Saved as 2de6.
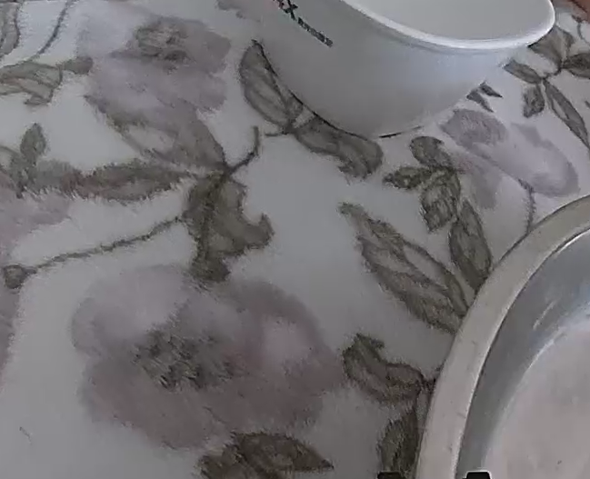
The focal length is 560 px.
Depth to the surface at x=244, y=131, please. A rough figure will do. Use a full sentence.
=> Along the camera's viewing axis, the surface at x=244, y=131 is 20 centimetres out.
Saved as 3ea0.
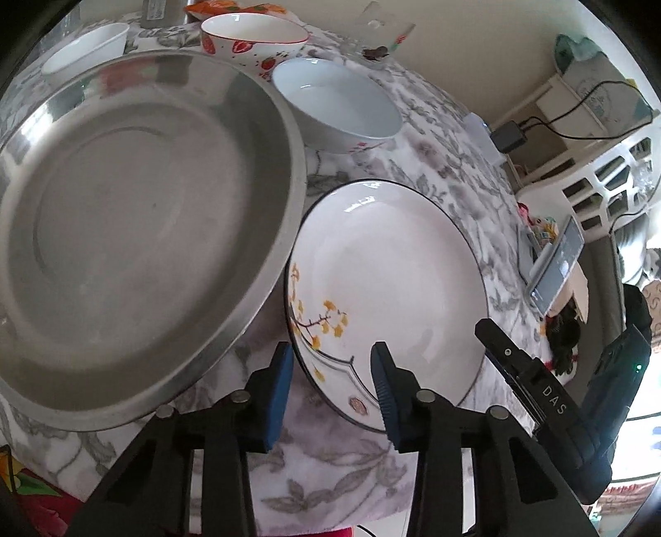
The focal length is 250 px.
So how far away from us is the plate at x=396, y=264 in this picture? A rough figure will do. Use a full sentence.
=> From the lens, the plate at x=396, y=264 is about 20 centimetres away.
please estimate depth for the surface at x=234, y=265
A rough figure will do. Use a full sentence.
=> Measured from the camera, the surface at x=234, y=265 is 11 centimetres away.
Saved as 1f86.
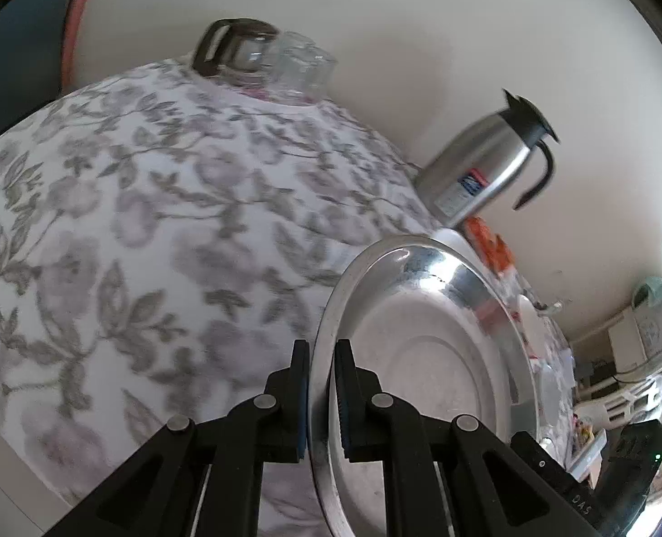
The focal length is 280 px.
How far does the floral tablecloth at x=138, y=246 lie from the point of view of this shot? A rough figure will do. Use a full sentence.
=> The distance between the lens and the floral tablecloth at x=138, y=246 is 18 centimetres.
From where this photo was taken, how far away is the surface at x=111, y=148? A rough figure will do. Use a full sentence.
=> The distance between the lens and the surface at x=111, y=148 is 20 centimetres.
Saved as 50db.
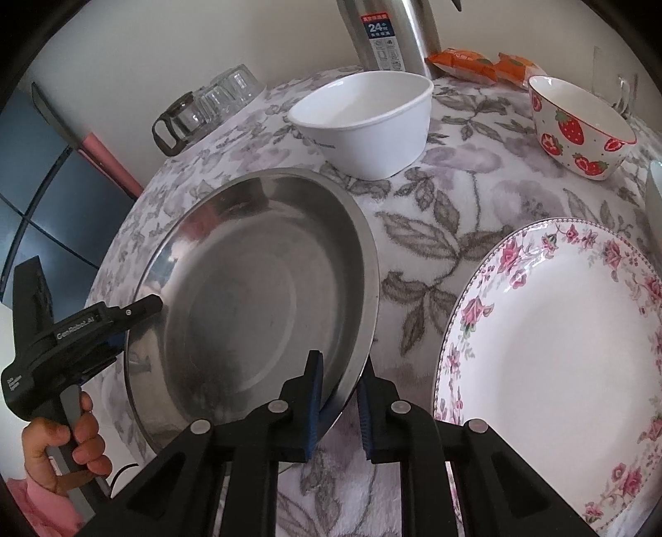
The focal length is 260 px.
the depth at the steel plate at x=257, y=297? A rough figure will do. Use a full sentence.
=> By my estimate, the steel plate at x=257, y=297 is 17 centimetres from the camera.
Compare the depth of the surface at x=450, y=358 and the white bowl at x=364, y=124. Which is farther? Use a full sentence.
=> Between the surface at x=450, y=358 and the white bowl at x=364, y=124, the one lying at greater depth is the white bowl at x=364, y=124.
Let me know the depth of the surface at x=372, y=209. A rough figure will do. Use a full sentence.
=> Looking through the camera, the surface at x=372, y=209 is about 17 centimetres away.
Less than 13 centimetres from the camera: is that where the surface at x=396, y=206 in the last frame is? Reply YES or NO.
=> NO
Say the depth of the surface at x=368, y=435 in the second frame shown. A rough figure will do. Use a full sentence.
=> The distance between the lens and the surface at x=368, y=435 in the second frame shown is 15 centimetres.
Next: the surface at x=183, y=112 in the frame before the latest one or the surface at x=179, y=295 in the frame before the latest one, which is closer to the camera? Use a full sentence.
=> Comparing the surface at x=183, y=112 in the frame before the latest one and the surface at x=179, y=295 in the frame before the latest one, the smaller distance from the camera belongs to the surface at x=179, y=295 in the frame before the latest one.
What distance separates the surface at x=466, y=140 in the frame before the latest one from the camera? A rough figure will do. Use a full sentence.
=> The surface at x=466, y=140 in the frame before the latest one appears at a camera distance of 37 centimetres.
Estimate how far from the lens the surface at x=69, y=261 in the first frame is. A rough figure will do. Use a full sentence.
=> The distance from the camera to the surface at x=69, y=261 in the first frame is 16 centimetres.
